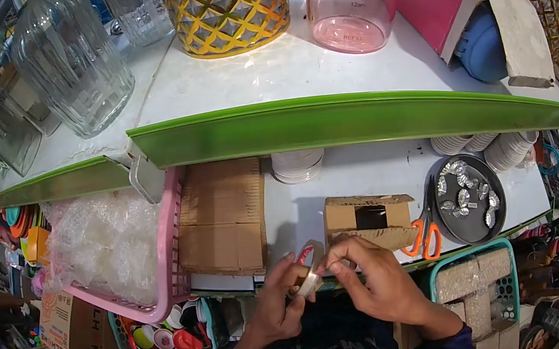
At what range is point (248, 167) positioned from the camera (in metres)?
0.44

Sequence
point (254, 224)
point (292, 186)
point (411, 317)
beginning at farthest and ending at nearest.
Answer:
point (292, 186) → point (254, 224) → point (411, 317)

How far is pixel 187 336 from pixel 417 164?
86.4 cm

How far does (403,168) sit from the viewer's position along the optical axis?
18.41 inches

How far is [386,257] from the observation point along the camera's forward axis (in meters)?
0.22

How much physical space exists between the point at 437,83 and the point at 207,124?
0.497ft

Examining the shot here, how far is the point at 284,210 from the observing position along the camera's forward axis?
0.47 metres

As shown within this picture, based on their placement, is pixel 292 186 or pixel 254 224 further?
pixel 292 186

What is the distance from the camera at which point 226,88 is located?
0.451 feet

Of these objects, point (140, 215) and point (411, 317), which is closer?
point (411, 317)

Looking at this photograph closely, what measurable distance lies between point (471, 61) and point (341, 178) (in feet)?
1.26

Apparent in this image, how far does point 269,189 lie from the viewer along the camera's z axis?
1.628ft

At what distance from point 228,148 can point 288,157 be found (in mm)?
301

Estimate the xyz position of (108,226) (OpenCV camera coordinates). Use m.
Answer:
(-0.394, 0.120, 0.422)

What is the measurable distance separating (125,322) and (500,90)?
1.13m

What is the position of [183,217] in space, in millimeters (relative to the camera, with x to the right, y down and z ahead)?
(-185, 82, 418)

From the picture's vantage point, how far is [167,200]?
35.8 centimetres

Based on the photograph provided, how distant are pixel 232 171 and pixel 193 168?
88 millimetres

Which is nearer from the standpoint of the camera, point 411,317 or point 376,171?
point 411,317

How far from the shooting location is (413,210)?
1.407 ft

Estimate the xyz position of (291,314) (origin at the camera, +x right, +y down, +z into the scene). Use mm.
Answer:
(10, 159, 232)

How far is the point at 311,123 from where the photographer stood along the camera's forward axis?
0.13 m

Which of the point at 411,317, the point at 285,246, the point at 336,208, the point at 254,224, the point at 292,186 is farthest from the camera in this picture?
the point at 292,186
